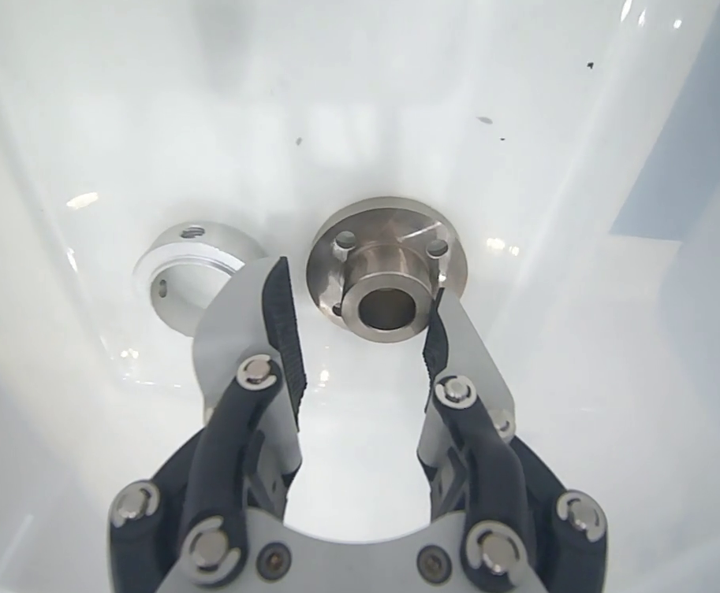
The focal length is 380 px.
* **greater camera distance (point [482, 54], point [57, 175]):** point [57, 175]
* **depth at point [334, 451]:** 8.7 in
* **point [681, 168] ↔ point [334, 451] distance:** 8.1 in
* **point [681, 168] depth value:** 4.4 in
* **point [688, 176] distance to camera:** 4.5 in
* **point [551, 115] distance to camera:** 4.2 in
